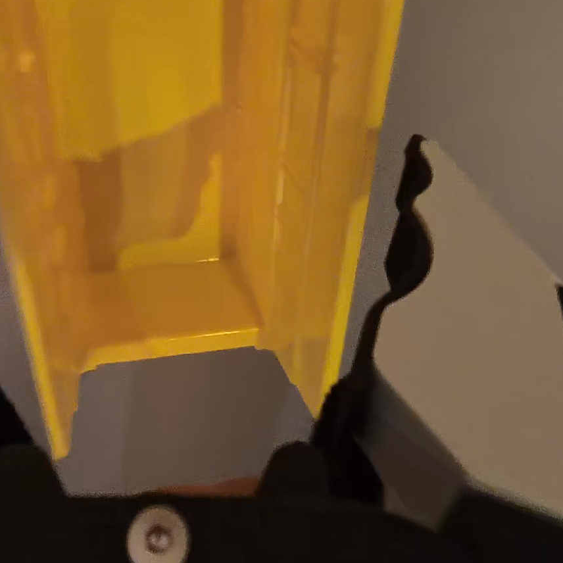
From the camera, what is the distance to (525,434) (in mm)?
75

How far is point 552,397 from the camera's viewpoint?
0.260 ft

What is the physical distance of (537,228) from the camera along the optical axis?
34.7 cm

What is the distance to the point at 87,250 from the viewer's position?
25.6cm

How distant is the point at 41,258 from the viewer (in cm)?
16.2

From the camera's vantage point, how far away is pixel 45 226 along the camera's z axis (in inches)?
6.59

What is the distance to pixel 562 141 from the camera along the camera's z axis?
1.009ft
